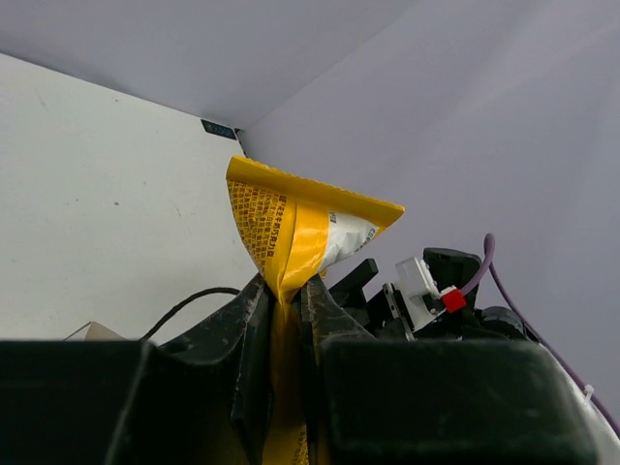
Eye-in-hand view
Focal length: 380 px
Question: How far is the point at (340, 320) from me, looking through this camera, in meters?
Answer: 0.092 meters

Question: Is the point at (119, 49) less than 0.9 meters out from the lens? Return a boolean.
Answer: true

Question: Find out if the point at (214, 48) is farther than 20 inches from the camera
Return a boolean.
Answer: true

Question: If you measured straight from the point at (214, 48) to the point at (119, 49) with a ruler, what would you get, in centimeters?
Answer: 15.6 centimeters

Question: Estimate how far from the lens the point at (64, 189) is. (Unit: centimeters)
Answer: 48.2 centimeters

